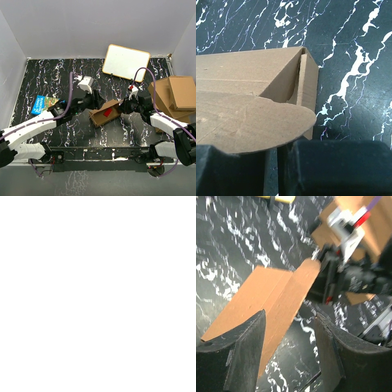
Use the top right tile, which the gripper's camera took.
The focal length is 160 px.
Are the camera and the box located at [233, 73] separated by more than 50 mm?
Answer: yep
What's the distance from my viewpoint to the surface at [212, 109], in mm?
Answer: 87 mm
Depth order question: does the surface at [207, 30] come after the surface at [335, 180] going away from the camera?
Answer: yep
Looking at this photo, what's the depth of the surface at [206, 134], in mm?
Answer: 70 mm
How far does the camera sit from the surface at [346, 135], in mm?
Answer: 185 mm
Is the surface at [299, 18] set back farther from the camera than the surface at [388, 77]?
Answer: yep
What's the as-the-crow-flies distance from the surface at [346, 135] to the box located at [233, 73], in mm?
Answer: 137 mm
